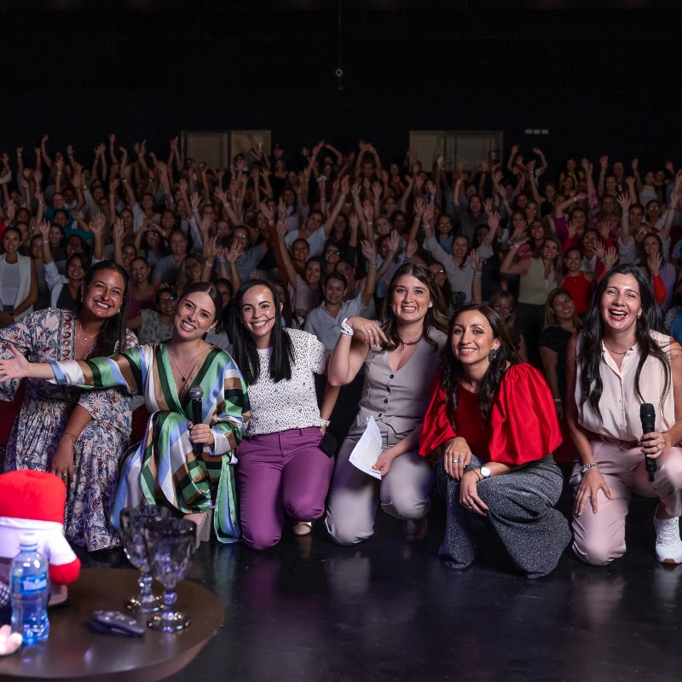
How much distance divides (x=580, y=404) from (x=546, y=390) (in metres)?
0.24

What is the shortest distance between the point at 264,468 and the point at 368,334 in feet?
2.38

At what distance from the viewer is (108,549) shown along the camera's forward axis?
382 centimetres

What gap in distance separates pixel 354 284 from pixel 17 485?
5.07 metres

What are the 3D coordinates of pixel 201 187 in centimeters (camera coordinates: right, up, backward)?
(-144, 158, -984)

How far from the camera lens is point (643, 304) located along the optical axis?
377cm

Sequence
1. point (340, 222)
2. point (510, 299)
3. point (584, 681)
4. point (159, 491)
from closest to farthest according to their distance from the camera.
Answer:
1. point (584, 681)
2. point (159, 491)
3. point (510, 299)
4. point (340, 222)

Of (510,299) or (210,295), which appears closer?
(210,295)

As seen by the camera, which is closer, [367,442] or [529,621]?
[529,621]

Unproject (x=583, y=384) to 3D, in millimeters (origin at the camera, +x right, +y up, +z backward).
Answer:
(973, -173, -3824)

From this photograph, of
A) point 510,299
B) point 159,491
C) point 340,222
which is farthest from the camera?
point 340,222

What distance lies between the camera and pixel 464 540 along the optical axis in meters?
3.66

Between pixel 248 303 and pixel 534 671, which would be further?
pixel 248 303

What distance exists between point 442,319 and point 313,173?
7090 mm

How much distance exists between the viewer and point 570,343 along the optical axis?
12.9ft

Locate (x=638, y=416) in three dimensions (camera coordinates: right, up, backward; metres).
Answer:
(1.17, -0.30, -3.75)

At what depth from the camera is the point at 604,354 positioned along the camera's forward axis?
3.81 meters

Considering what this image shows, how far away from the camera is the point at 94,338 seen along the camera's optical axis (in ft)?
12.8

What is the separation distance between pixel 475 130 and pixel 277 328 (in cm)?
892

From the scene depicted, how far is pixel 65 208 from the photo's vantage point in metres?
9.12

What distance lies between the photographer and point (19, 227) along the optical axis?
25.2 feet

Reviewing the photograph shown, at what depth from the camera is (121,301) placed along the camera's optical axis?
3.89 metres

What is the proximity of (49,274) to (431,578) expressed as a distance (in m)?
4.91
